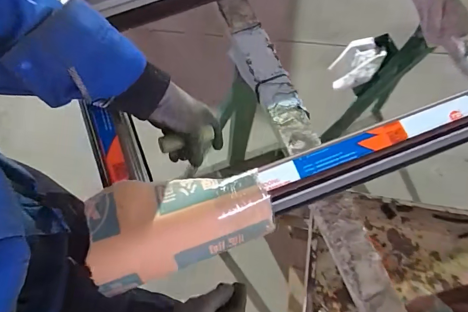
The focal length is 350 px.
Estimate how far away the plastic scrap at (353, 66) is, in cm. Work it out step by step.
Opposite edges: (374, 38), (332, 86)
Physical span ≈ 18.5 cm
Apparent span = √((374 - 332)² + (86 - 38)²) = 64 px
Depth = focal length × physical span / apparent span = 350 × 18.5 / 64 = 101.2 cm
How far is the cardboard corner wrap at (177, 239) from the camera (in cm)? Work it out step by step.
Opposite edges: (86, 263), (267, 191)
Physical span ≈ 25.5 cm
Apparent span = √((267 - 86)² + (263 - 191)²) = 195 px
Depth = focal length × physical span / apparent span = 350 × 25.5 / 195 = 45.8 cm
